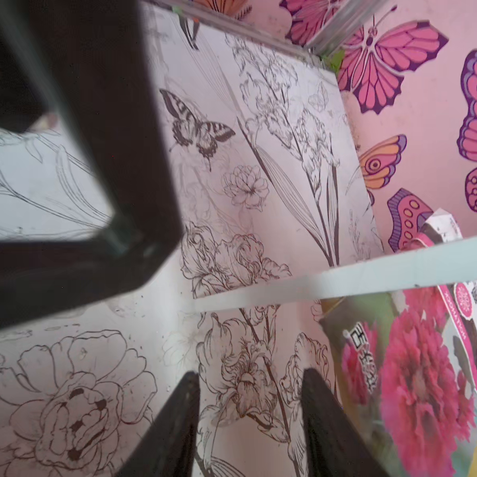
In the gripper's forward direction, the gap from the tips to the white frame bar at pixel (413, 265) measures 0.5 inches.
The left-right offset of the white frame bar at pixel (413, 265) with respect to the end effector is 2.1 inches to the right.
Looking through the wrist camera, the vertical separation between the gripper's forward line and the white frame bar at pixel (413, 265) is 1.5 inches up.
